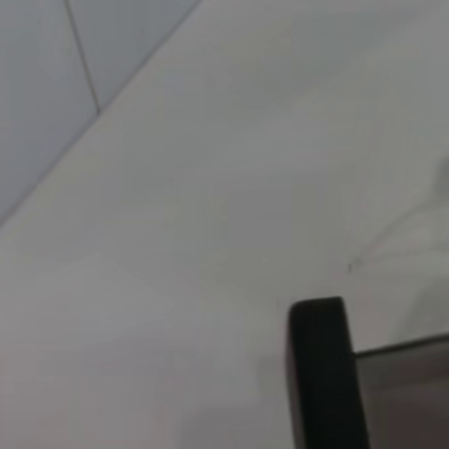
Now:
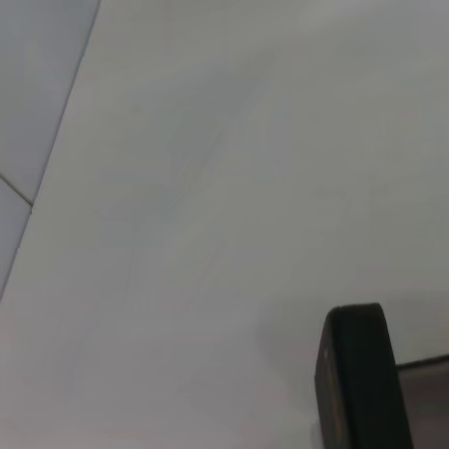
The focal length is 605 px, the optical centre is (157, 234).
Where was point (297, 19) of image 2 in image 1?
[356, 56]
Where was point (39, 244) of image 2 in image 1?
[93, 139]
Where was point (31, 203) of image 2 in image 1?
[99, 107]
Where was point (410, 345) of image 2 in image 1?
[350, 272]
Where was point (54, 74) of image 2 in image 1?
[154, 23]
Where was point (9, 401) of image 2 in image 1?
[32, 230]
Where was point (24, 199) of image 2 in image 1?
[95, 102]
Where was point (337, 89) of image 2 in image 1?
[367, 110]
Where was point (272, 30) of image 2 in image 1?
[334, 57]
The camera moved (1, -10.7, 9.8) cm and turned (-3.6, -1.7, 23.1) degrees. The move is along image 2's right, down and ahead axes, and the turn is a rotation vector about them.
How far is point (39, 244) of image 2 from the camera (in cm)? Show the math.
In image 1: (93, 139)
Lens distortion: small
With the camera's turn undone = (93, 139) rotated by (3.6, 1.7, -23.1) degrees = (70, 131)
Disparity in y = 131 - 244 = -113 px
Pixels from centre = 131 - 234 = -103 px
Depth = (focal length * move down - pixels from centre * move ahead) / disparity = (605 * (-10.7) - (-103) * 9.8) / (-113) = (-6473.5 - (-1009.4)) / (-113) = -5464.1 / (-113) = 48.4 cm
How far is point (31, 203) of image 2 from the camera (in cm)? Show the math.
In image 1: (99, 107)
Lens distortion: small
With the camera's turn undone = (99, 107) rotated by (3.6, 1.7, -23.1) degrees = (63, 98)
Disparity in y = 98 - 203 = -105 px
Pixels from centre = 98 - 234 = -136 px
Depth = (focal length * move down - pixels from centre * move ahead) / disparity = (605 * (-10.7) - (-136) * 9.8) / (-105) = (-6473.5 - (-1332.8)) / (-105) = -5140.7 / (-105) = 49.0 cm
